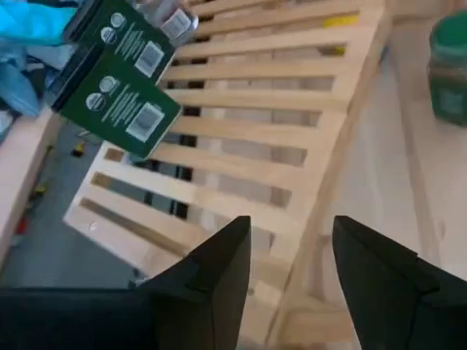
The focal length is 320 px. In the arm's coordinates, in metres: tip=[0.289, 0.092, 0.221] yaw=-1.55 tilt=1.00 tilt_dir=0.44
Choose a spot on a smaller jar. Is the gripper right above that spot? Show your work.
Smaller jar: pixel (465, 61)
Where the gripper would land: (414, 308)
Offset right in the image ≈ 0.089 m
Offset up in the image ≈ 0.154 m
Image right, in the arm's axes = (cos(yaw), sin(yaw)) = (cos(-1.55), sin(-1.55)) = (0.021, -1.000)
Image up, in the arm's axes = (-sin(yaw), cos(yaw)) = (1.000, 0.021)
Move = offset right × image right + offset up × image up = 0.089 × (0.021, -1.000) + 0.154 × (1.000, 0.021) = (0.156, -0.086) m
Target = tip + move = (0.289, 0.092) + (0.156, -0.086) = (0.445, 0.006) m
Distance to move = √(0.156² + (-0.086)²) = 0.178 m
Lined up (within 0.02 m)? 0.178 ≥ 0.02, so no
